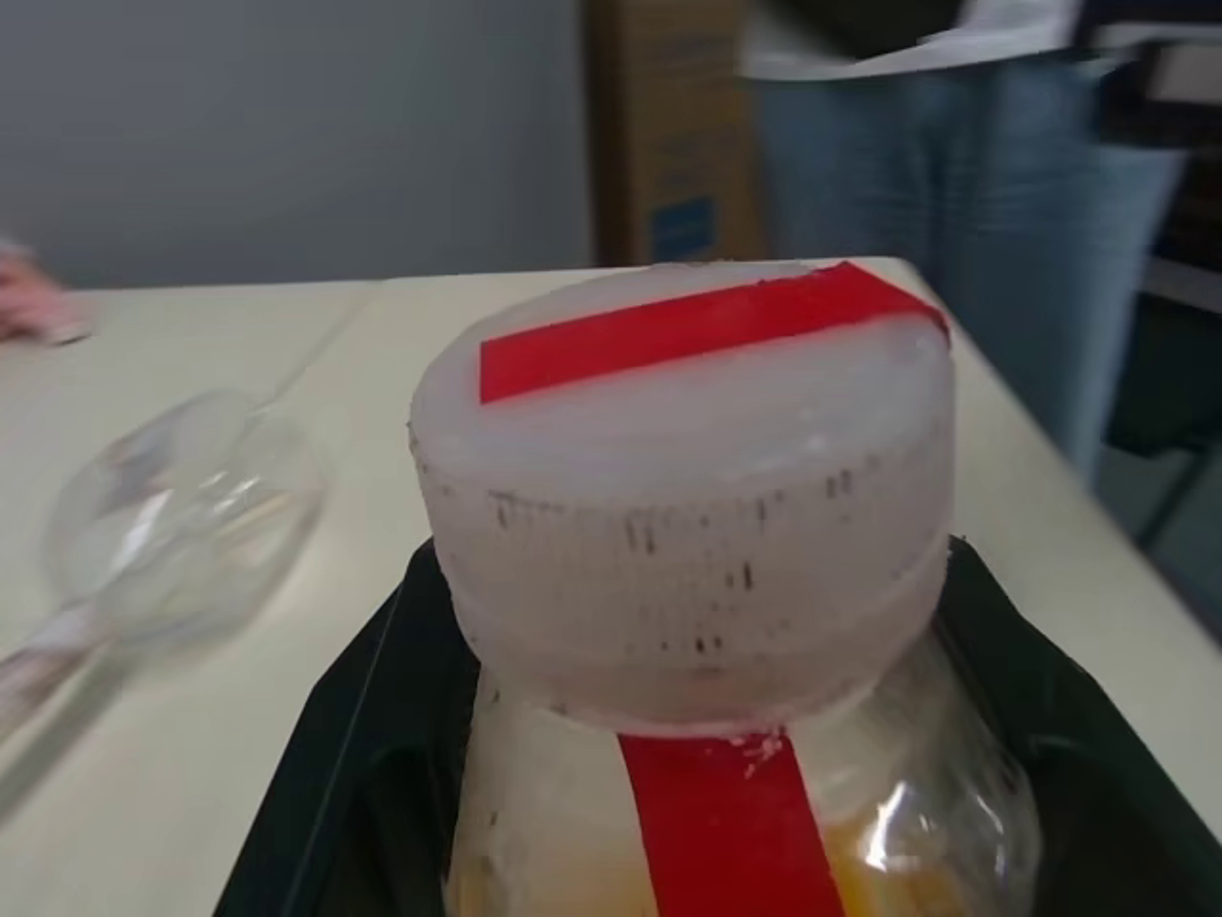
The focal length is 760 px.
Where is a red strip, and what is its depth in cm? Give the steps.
Pixel: (692, 329)
Edge pixels: (480, 358), (921, 299)
Apparent size = √((921 − 480)² + (358 − 299)²) = 445 px
True size ≈ 3.8 cm
Depth = focal length × true size / apparent size = 760 × 3.8 / 445 = 6.5 cm
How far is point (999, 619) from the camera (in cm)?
6.9
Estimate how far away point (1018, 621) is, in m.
0.069
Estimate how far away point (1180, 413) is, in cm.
83.2
